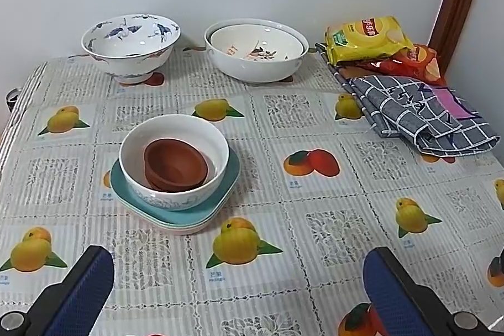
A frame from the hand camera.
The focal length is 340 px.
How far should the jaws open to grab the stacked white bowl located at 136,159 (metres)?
Something like 0.120 metres.
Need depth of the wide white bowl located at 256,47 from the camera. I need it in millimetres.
The depth is 673 millimetres.
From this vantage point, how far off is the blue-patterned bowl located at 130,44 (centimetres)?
61.9 centimetres or so.
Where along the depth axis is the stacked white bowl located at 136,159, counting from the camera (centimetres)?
I'd estimate 37.1 centimetres.
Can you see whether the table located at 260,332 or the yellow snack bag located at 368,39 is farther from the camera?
The yellow snack bag is farther.
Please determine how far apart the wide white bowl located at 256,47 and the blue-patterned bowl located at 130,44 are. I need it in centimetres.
I get 25.3 centimetres.
